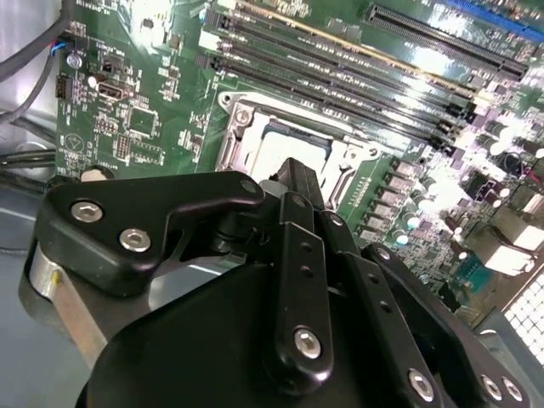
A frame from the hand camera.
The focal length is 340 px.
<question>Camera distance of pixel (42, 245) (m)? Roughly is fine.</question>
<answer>0.07 m, roughly.</answer>
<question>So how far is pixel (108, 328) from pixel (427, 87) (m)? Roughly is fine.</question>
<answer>~0.19 m</answer>
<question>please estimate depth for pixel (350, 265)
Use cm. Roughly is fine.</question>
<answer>About 10 cm from the camera.</answer>
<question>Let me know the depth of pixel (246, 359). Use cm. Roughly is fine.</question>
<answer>Roughly 6 cm from the viewpoint.</answer>
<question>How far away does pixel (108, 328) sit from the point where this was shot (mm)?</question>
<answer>Looks like 66 mm.</answer>
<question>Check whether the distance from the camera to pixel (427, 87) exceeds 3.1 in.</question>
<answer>Yes.</answer>
